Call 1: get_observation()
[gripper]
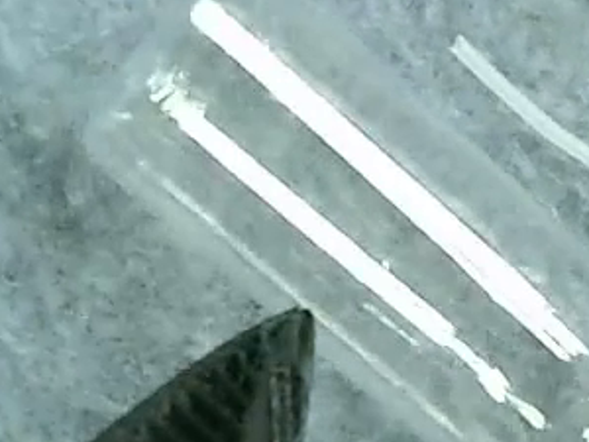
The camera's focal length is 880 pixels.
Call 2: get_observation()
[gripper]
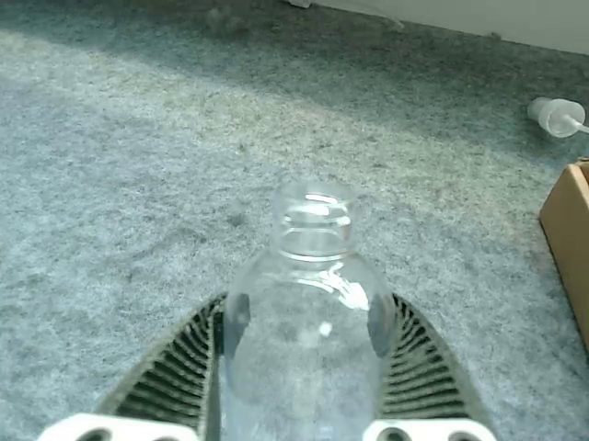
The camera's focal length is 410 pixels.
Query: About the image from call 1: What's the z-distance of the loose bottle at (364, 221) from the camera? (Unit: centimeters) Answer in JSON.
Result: {"result_cm": 16}
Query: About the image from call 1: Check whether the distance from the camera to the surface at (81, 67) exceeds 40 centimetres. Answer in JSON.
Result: {"result": false}
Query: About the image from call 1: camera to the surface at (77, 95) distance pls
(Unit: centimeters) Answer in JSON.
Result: {"result_cm": 16}
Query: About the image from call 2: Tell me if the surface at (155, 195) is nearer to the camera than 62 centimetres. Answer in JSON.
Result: {"result": true}
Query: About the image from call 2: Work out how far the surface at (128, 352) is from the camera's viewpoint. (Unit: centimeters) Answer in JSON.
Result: {"result_cm": 19}
